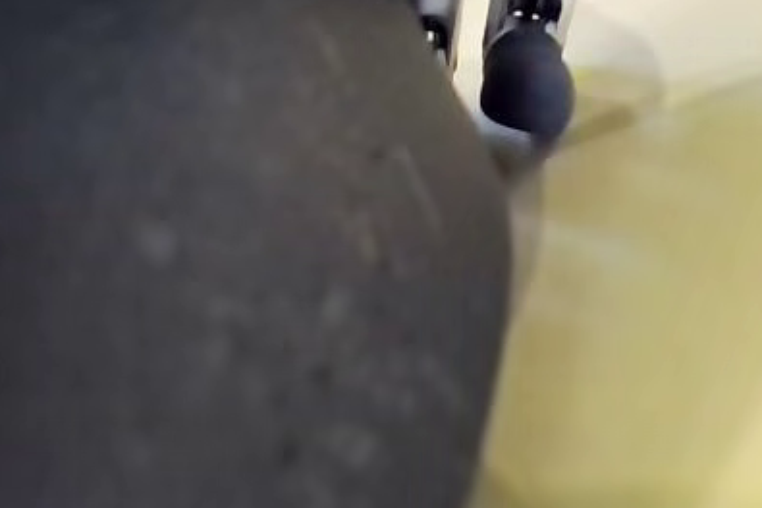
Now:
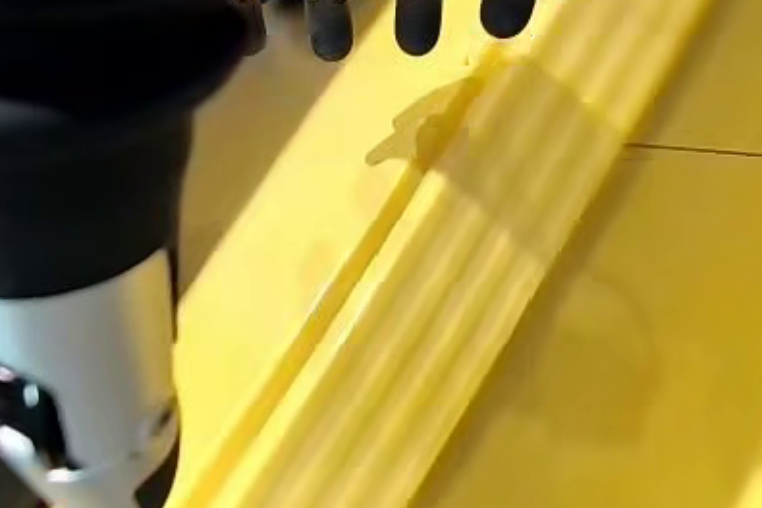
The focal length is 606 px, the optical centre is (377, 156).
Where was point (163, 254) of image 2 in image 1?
on the gripper
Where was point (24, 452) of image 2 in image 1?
moved
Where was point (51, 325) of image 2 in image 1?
moved
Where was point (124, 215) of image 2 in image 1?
on the gripper
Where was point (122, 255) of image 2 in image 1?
on the gripper
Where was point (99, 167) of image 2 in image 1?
on the gripper
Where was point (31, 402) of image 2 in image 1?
on the gripper
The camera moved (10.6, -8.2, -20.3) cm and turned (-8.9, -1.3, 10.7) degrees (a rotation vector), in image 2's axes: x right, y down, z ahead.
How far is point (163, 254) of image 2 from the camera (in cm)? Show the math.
Same point in image 1: it moves with the camera, so can't triangulate
Depth ≈ 8.3 cm
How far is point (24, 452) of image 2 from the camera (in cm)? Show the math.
Same point in image 1: it moved, so can't triangulate
Depth ≈ 8.7 cm
